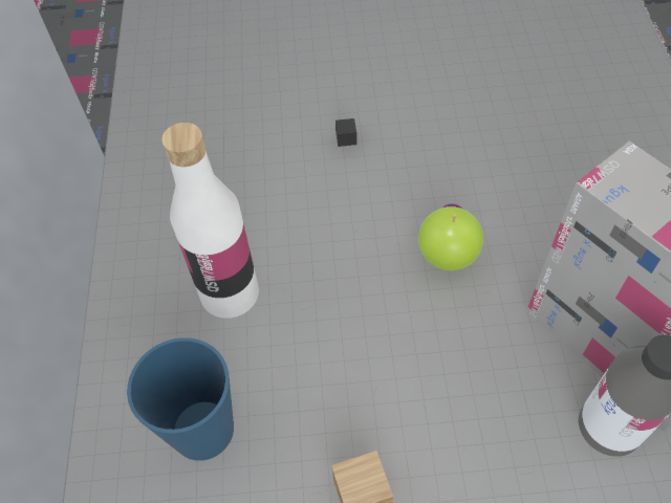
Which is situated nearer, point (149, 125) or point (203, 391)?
point (203, 391)

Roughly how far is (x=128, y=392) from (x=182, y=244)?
13.3 cm

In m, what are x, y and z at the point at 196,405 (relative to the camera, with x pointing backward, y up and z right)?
(-0.666, -0.141, -0.128)

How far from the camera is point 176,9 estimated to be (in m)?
0.987

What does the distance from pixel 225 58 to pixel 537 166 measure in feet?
1.361

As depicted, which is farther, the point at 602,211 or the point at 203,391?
the point at 203,391

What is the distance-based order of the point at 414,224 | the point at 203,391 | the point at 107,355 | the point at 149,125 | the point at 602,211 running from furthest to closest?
1. the point at 149,125
2. the point at 414,224
3. the point at 107,355
4. the point at 203,391
5. the point at 602,211

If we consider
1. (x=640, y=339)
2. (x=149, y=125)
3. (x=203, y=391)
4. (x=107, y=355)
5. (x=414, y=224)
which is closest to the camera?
(x=640, y=339)

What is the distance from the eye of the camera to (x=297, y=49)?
3.066 feet

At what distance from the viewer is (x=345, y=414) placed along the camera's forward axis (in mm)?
661

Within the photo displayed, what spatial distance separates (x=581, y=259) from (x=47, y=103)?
1047 mm

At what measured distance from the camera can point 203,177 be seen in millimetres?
568

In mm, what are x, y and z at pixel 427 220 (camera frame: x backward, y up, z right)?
(-718, 31, 91)

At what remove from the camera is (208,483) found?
0.630 m

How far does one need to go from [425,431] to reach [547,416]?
0.368ft

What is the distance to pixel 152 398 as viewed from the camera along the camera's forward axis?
23.97 inches

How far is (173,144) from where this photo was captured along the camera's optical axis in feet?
1.774

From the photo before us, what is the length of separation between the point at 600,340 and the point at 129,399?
0.403m

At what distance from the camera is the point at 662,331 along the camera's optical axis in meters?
0.565

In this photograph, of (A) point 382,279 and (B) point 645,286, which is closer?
(B) point 645,286

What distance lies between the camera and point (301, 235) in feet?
2.536

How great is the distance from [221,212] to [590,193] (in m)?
0.291

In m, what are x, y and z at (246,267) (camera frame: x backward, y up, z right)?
(-0.675, -0.015, -0.083)
